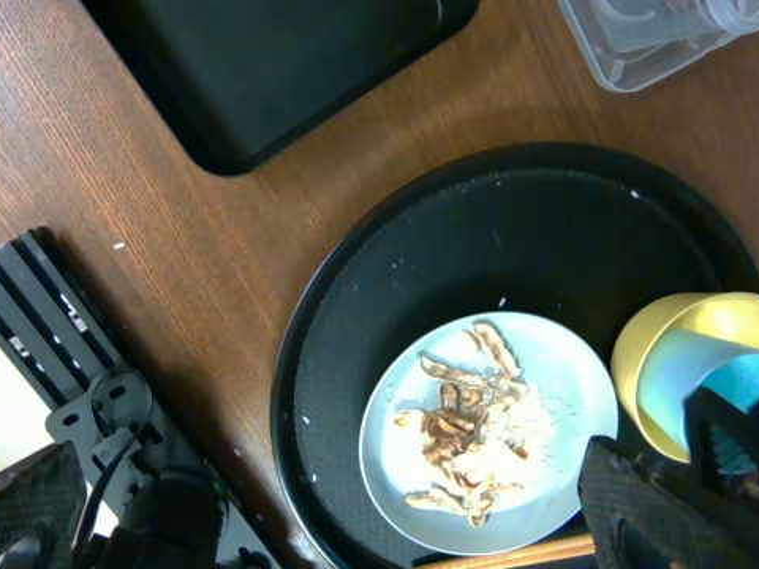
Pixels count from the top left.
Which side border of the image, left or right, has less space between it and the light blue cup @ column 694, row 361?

right

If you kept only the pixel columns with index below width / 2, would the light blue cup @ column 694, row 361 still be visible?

no

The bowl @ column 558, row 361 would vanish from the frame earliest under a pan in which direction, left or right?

left

